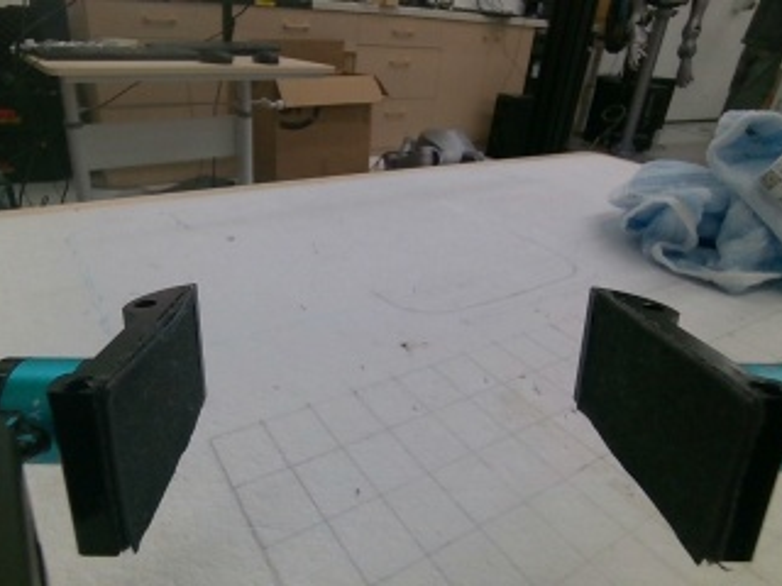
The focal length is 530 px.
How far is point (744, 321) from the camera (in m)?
0.281
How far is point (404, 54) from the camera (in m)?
2.483
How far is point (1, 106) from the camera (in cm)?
204.9
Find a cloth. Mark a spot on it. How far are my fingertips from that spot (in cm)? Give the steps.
Where the fingertips would meet: at (384, 328), depth ~ 11.4 cm
Cloth: at (707, 220), depth ~ 33.4 cm
Ahead = object depth - fingertip depth = 33.4 - 11.4 = 22.0 cm
Right of the fingertips ~ 22.3 cm
Down from the fingertips ~ -5.3 cm
Distance = sqrt(ahead**2 + right**2 + down**2) = sqrt(22.0**2 + 22.3**2 + (-5.3)**2) = 31.8 cm
